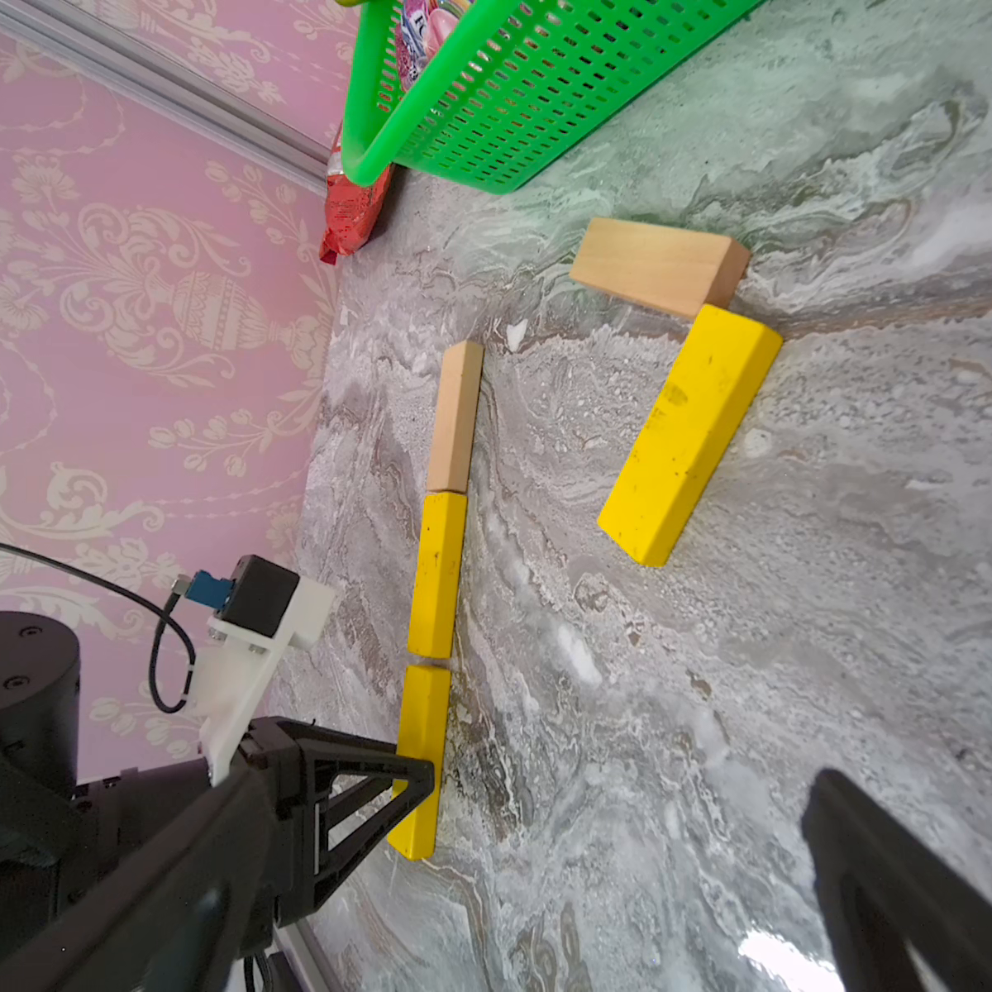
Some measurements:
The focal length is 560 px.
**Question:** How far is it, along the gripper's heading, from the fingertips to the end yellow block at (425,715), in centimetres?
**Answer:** Looking down the gripper's axis, the fingertips are behind the end yellow block at (425,715) by 16.5 centimetres.

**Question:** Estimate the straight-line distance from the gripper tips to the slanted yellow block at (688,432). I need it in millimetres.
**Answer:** The gap between the jaw tips and the slanted yellow block at (688,432) is about 141 millimetres.

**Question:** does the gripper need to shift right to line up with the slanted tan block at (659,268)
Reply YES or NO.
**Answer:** YES

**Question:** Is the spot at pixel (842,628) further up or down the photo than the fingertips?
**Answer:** The spot at pixel (842,628) is further up in the photo.

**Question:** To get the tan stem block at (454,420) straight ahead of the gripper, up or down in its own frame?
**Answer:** For pointing at the tan stem block at (454,420), the required vertical shift in the gripper's frame is down.

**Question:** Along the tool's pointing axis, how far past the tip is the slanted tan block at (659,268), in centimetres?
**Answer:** The slanted tan block at (659,268) lies ahead of the gripper tips, along the gripper axis, by 18.0 centimetres.

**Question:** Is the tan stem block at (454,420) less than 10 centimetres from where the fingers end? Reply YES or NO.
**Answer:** NO

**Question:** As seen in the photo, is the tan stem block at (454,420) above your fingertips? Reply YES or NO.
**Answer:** YES.

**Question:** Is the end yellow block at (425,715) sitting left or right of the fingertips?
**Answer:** Compared with the jaws, the end yellow block at (425,715) is off to the left.

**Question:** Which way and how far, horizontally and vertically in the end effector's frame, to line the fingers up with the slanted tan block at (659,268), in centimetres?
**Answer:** The alignment correction needed for the slanted tan block at (659,268) in gripper coordinates is 5.2 centimetres to the right and 6.0 centimetres up.

